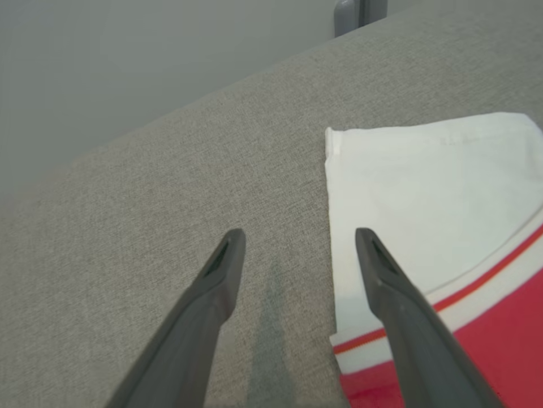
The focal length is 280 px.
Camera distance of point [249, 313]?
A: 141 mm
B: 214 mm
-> A
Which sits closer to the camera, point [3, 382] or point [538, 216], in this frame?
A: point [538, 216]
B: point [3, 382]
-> A
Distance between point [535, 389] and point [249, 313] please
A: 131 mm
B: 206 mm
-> A
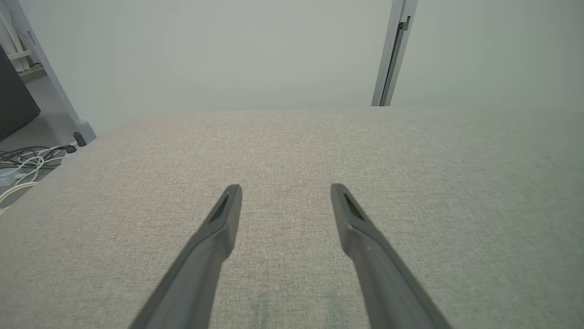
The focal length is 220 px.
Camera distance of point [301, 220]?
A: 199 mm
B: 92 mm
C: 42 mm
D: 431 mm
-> A
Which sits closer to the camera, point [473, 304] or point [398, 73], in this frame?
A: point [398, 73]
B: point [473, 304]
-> B
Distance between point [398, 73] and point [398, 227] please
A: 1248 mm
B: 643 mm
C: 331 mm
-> B
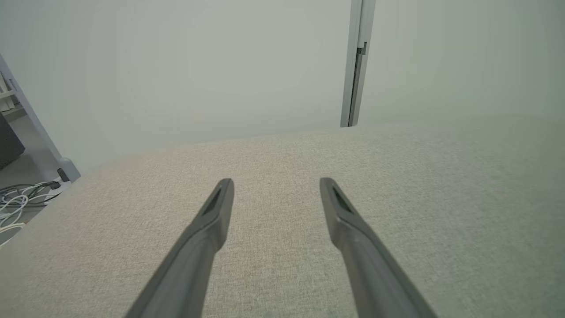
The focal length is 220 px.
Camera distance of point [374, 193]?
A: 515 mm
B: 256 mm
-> B
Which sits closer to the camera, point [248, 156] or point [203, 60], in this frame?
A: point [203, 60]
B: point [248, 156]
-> B
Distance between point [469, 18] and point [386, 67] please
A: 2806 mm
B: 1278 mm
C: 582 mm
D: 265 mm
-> D
